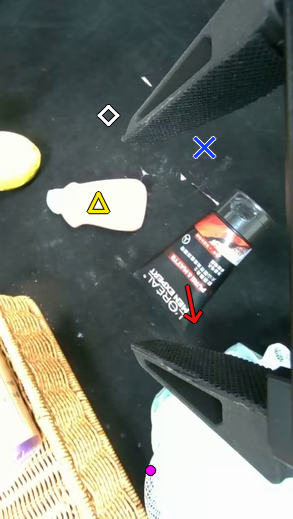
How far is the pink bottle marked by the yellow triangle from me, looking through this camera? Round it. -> 0.27 m
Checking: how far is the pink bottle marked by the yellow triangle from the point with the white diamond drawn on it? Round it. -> 0.14 m
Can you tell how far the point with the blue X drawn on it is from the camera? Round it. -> 0.28 m
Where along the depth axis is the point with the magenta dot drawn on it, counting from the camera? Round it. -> 0.16 m
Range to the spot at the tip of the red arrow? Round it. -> 0.25 m
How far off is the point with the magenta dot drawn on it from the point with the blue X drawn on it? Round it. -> 0.29 m
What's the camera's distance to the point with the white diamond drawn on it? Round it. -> 0.33 m
